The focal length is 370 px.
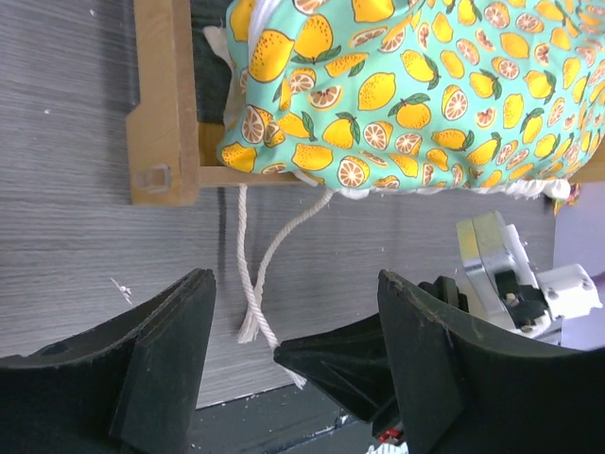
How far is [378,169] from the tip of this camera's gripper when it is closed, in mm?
86

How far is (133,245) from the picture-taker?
0.864 ft

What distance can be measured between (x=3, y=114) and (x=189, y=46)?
0.439ft

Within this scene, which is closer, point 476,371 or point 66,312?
point 476,371

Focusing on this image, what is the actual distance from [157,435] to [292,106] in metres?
0.167

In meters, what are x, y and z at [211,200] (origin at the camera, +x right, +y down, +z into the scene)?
(-0.074, -0.023, 0.296)

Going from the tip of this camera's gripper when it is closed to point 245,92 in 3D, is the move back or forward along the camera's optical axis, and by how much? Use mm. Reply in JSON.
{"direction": "forward", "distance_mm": 22}

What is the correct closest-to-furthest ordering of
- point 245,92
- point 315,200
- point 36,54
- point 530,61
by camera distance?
point 245,92, point 36,54, point 530,61, point 315,200

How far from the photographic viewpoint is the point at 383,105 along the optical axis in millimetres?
207

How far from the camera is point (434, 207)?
0.477 metres

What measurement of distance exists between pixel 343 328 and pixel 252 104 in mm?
163

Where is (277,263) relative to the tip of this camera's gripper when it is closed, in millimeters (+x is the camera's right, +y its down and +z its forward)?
(-20, 13, 188)

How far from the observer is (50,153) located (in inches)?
9.08

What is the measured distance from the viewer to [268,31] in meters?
0.143

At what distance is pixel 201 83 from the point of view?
7.99 inches

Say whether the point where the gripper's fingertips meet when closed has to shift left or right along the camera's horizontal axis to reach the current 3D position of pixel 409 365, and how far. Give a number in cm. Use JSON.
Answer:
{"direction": "right", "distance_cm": 3.4}

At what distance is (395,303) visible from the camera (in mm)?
119

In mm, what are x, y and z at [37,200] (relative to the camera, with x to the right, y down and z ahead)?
(-165, -17, 228)

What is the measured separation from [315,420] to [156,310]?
1.082 ft

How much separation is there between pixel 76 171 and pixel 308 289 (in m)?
0.218

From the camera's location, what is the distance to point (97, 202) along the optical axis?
248mm

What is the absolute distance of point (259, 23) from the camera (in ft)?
0.473

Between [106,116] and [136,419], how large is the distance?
22.9 cm

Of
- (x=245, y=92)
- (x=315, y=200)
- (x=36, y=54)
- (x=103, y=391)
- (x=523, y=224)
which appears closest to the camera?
(x=103, y=391)

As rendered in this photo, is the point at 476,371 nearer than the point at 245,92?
Yes

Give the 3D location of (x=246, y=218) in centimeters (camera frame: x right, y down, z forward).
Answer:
(-4.7, -0.9, 30.4)

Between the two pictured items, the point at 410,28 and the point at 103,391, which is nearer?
the point at 103,391
